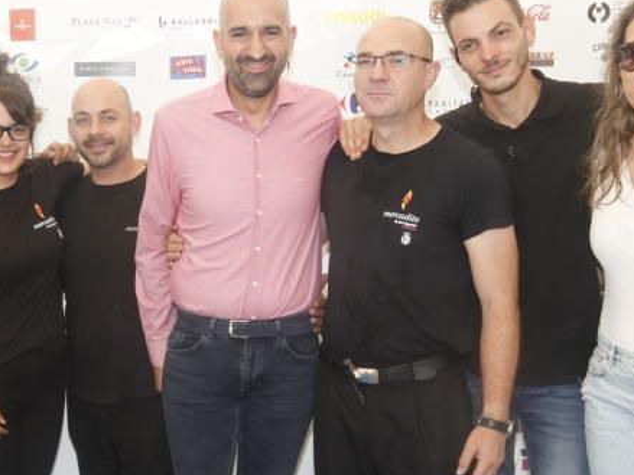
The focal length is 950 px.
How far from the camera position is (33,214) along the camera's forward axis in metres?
2.61

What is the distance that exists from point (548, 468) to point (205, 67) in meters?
1.83

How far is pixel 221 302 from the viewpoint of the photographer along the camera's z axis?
239 cm

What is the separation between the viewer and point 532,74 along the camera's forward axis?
2.64 m

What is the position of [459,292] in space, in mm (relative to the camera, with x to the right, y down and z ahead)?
(328, 132, 2311)

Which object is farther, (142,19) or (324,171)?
(142,19)

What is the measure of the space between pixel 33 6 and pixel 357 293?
1.85 metres

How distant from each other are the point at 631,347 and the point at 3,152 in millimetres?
1644

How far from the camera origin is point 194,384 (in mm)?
2395

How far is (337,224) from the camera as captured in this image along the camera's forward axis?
241 cm

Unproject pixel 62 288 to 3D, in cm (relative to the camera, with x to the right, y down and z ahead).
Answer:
(-75, 15, 273)

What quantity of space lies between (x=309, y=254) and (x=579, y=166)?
2.24ft

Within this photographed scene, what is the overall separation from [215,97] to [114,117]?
319mm

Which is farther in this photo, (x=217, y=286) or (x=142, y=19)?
(x=142, y=19)

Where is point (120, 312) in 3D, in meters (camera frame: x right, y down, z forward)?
(-0.55, 0.21, 2.64)

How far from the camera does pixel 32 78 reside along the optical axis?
3439 mm

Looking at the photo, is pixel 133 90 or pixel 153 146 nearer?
pixel 153 146

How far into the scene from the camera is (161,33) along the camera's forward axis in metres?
3.48

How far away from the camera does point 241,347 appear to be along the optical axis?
2.39 meters

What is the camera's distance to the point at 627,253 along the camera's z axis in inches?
89.0

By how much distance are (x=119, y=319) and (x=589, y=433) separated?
4.10 feet
